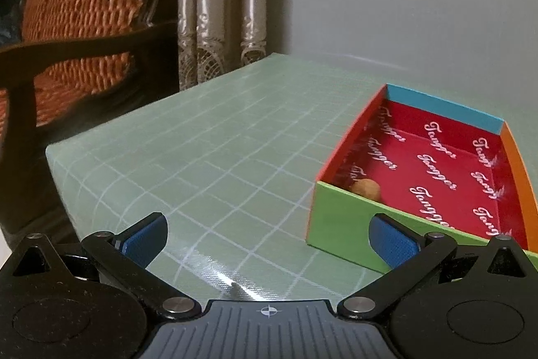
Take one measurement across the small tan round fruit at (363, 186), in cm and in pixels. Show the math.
Physical size ~ 2.3 cm
Opposite edges: (353, 183), (380, 193)
Size in the image = sqrt((380 - 353)**2 + (193 - 183)**2) = 29 px
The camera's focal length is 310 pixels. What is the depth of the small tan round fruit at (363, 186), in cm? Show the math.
Distance from the camera = focal length * physical size / size in the image = 310 * 2.3 / 29 = 24.6 cm
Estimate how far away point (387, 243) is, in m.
0.12
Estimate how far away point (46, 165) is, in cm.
53.9
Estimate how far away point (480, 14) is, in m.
0.46
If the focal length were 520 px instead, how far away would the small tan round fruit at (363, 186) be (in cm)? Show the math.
Distance from the camera = focal length * physical size / size in the image = 520 * 2.3 / 29 = 41.2 cm
